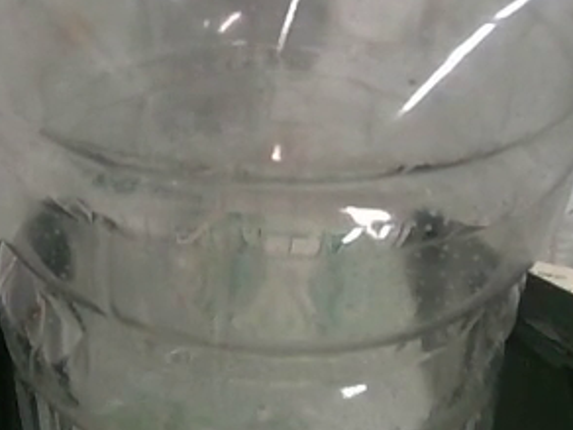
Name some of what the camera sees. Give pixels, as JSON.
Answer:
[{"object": "plain clear bottle", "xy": [309, 101]}]

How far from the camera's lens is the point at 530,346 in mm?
89

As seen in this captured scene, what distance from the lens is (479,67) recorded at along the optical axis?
10.69 inches

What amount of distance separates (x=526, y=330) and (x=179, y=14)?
0.665 ft

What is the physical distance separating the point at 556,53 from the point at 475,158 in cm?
4.7

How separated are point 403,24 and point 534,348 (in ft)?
0.655

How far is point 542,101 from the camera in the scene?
0.276 meters

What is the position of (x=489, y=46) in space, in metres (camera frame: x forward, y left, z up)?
(0.270, -0.072, 0.060)

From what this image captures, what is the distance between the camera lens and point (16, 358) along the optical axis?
0.337 feet

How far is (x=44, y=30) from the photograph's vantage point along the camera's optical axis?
0.267 metres

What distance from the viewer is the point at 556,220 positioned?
28.5cm

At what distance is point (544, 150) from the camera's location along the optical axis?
28.0 cm

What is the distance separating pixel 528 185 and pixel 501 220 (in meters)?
0.016

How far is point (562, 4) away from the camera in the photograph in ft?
0.890

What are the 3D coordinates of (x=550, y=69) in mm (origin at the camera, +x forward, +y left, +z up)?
(275, -94, 52)
